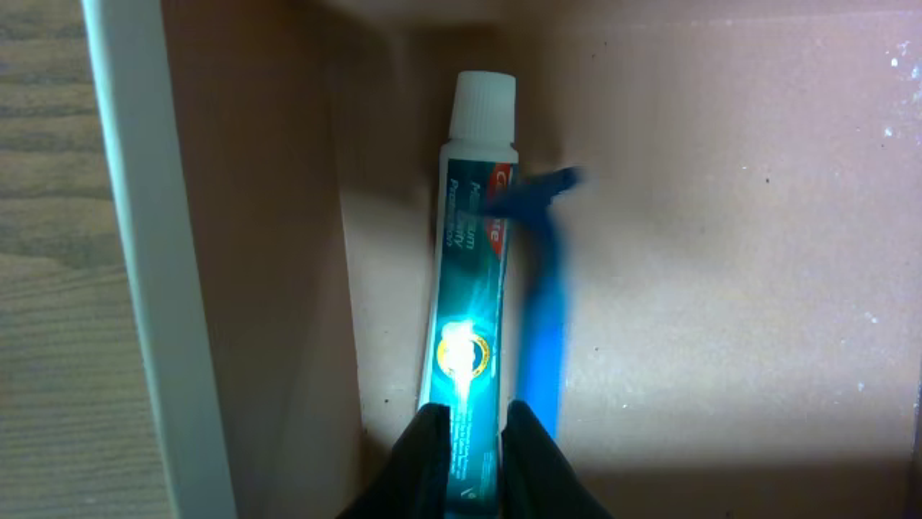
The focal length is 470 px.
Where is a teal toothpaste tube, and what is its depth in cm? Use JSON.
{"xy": [479, 160], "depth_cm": 12.1}
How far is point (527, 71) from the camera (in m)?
0.138
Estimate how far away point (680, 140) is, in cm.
14.1
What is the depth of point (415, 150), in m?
0.142
